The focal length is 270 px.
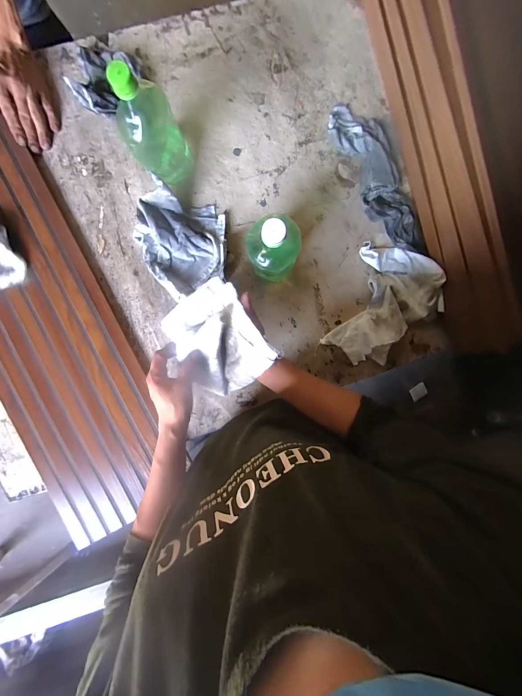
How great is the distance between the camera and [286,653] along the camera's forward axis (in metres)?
0.151

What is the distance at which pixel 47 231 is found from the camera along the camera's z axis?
49.3 cm

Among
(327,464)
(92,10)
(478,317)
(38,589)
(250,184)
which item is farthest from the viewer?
(92,10)

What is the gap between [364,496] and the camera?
193mm

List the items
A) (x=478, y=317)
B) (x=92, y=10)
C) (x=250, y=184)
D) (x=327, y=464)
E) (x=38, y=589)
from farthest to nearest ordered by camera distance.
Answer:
(x=92, y=10) > (x=38, y=589) > (x=250, y=184) > (x=478, y=317) > (x=327, y=464)

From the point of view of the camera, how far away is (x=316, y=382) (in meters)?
0.396

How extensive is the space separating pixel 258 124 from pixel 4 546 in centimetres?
199.6

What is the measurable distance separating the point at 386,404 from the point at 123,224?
1.375m

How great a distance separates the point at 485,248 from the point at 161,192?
0.530m

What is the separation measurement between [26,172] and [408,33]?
2.284ft

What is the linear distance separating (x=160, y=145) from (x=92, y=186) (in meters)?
0.162

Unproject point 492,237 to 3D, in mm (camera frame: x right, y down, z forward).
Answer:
(342, -162, 392)

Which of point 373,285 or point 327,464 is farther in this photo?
point 373,285

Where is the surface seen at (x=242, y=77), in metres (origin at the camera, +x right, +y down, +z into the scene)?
(-0.036, -0.540, 0.531)

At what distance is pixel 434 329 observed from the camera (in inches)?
21.34

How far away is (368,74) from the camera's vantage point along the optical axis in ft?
1.797

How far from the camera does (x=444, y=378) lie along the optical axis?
4.369ft

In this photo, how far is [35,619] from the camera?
1.485m

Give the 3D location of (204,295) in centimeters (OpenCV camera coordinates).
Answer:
(-8.5, -7.9, 40.0)

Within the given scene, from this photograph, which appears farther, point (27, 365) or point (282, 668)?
point (27, 365)

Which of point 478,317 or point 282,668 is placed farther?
point 478,317

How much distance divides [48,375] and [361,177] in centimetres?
71.3

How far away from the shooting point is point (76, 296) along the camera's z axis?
48.9cm
